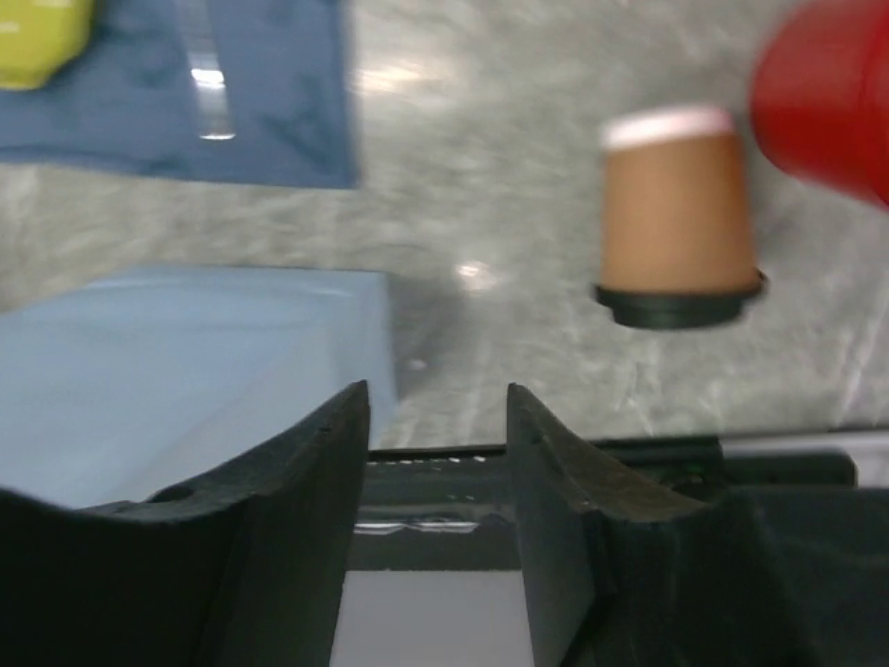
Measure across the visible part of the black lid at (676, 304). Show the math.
True size ≈ 6.8 cm
Edges: (611, 310), (751, 299)
Apparent size = sqrt((751 - 611)^2 + (310 - 299)^2) = 140 px
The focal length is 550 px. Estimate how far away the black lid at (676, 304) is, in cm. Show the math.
Depth = focal length * true size / apparent size = 550 * 6.8 / 140 = 26.7 cm
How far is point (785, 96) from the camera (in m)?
0.247
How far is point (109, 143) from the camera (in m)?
0.392
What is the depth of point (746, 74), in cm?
29.5
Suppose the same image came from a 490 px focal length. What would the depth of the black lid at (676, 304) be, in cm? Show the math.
Depth = focal length * true size / apparent size = 490 * 6.8 / 140 = 23.8 cm
